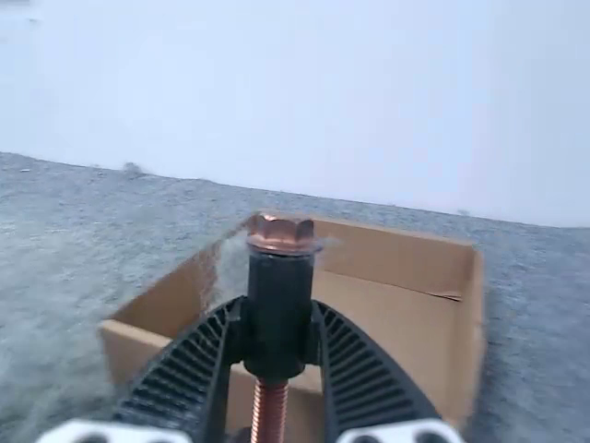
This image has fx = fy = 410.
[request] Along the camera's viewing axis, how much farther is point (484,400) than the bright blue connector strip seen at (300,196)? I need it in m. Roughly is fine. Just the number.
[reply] can't see any bright blue connector strip
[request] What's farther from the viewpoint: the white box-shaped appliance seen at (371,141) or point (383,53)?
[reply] white box-shaped appliance not visible
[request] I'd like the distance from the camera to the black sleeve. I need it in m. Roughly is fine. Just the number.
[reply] 0.11
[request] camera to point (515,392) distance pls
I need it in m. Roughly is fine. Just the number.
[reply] 0.20
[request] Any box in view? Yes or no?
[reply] yes
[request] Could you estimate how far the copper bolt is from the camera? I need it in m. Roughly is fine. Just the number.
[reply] 0.11
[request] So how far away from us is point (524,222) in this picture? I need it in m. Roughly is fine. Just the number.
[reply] 0.40
